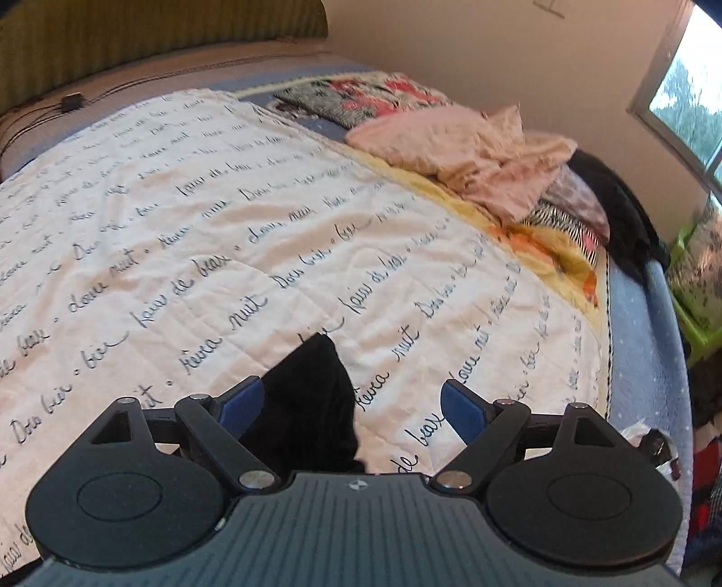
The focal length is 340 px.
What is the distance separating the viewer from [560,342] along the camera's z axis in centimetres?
35.4

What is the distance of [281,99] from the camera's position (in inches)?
29.06

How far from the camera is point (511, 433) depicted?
7.8 centimetres

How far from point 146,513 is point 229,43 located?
1717 mm

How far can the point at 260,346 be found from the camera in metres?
0.262

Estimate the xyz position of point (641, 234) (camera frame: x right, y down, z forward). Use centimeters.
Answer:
(70.4, -17.0, 59.5)

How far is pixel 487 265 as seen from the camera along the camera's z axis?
16.14 inches

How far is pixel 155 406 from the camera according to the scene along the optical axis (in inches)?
8.15

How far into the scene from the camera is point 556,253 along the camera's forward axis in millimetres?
497

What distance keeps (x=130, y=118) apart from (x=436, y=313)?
60.4 centimetres

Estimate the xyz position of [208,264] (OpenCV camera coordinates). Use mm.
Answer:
(-140, -37, 296)

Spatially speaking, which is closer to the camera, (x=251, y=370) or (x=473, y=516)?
(x=473, y=516)

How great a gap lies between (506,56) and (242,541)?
5.726 ft

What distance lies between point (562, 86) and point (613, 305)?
1.195 meters

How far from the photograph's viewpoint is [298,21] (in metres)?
1.314

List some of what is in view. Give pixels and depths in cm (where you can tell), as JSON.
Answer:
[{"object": "floral cushion", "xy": [361, 97], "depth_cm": 78.5}, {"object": "bed", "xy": [641, 325], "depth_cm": 47.9}, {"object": "window", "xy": [690, 99]}]

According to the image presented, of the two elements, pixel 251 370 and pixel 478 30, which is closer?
pixel 251 370

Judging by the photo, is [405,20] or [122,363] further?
[405,20]
